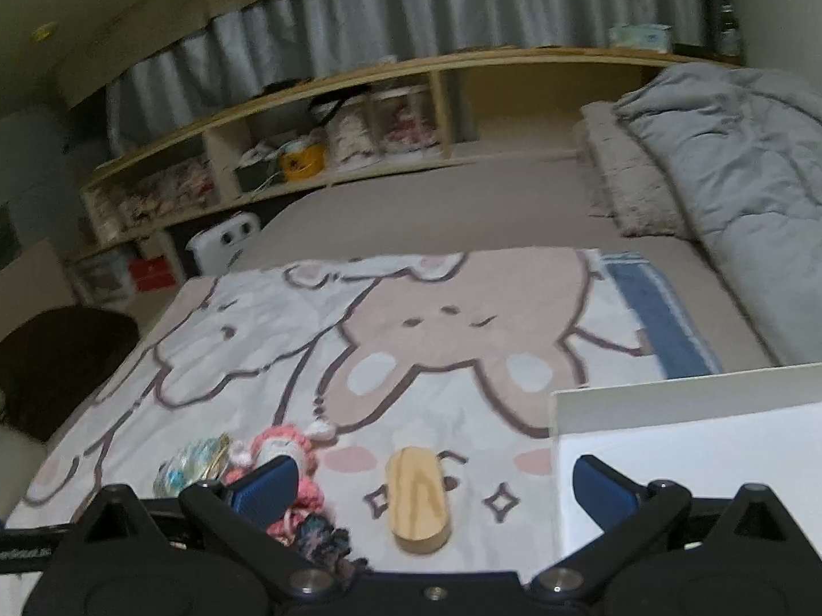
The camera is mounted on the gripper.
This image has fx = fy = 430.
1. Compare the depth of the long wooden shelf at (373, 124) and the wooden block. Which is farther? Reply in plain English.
The long wooden shelf is deeper.
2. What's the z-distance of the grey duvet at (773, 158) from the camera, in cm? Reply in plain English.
The grey duvet sits about 48.3 centimeters away.
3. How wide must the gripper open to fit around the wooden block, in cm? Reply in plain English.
The wooden block: about 4.7 centimeters.
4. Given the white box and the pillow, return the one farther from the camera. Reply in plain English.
The pillow is deeper.
